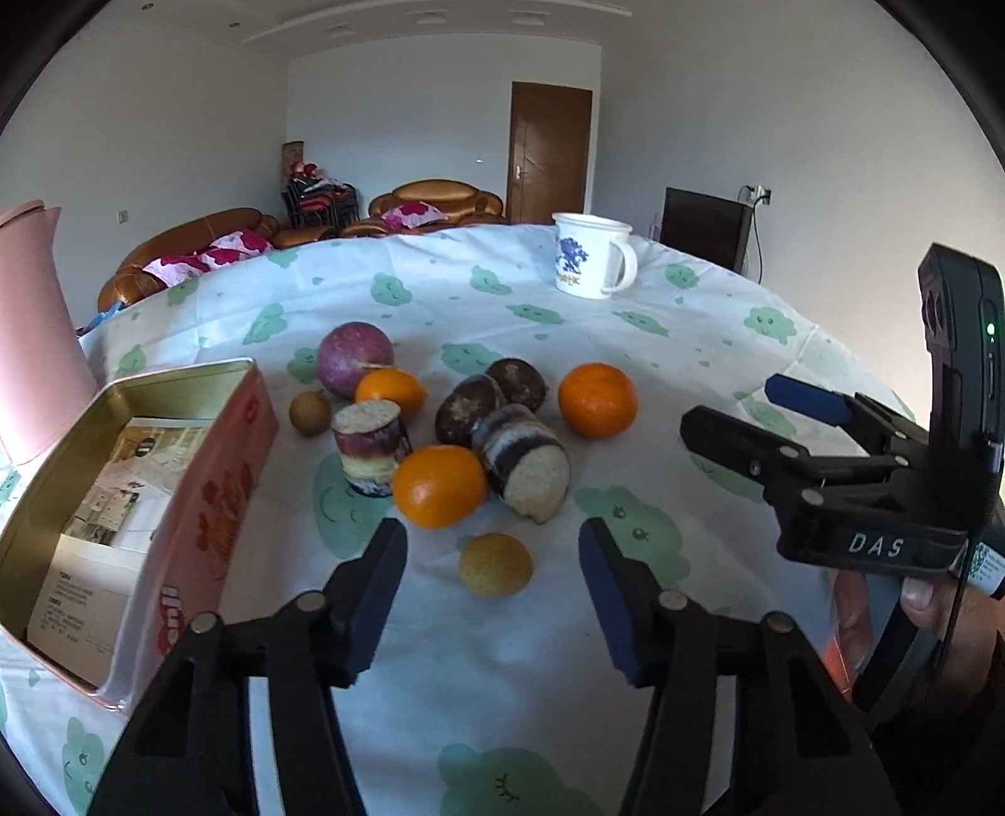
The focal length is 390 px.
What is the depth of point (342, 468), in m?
0.19
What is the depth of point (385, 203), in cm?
329.6
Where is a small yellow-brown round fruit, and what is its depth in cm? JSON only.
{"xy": [497, 565], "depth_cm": 13.3}
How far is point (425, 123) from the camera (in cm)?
310.6
